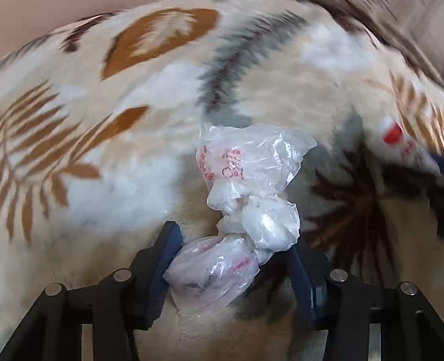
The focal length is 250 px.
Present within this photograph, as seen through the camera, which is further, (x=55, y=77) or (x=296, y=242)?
(x=55, y=77)

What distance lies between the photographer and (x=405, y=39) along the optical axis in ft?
0.758

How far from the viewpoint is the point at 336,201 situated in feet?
0.440

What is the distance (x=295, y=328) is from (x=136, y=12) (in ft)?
1.223

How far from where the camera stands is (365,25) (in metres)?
0.263

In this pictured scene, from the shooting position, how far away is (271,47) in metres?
0.208

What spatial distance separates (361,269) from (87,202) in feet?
0.507

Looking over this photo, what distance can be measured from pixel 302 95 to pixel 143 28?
0.193 meters

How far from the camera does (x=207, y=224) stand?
0.123m

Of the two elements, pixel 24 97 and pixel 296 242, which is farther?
pixel 24 97

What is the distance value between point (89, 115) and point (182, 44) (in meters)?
0.114

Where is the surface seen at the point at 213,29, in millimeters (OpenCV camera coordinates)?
(-11, -161, 228)

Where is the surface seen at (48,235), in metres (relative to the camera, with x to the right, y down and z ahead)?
(-0.096, 0.032, 0.108)

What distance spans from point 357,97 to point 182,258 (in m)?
0.181

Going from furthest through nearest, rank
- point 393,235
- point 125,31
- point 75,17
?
point 75,17, point 125,31, point 393,235

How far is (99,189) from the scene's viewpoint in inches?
4.89

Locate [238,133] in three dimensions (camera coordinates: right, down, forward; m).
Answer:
(0.007, -0.020, 0.104)

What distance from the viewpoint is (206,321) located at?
9.9cm

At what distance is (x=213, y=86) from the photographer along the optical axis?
0.176 m

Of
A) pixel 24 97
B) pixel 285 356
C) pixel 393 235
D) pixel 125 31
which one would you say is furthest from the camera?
pixel 125 31

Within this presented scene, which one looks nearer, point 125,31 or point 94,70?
point 94,70

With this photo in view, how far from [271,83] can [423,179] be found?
13.3cm

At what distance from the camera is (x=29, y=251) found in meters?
0.102
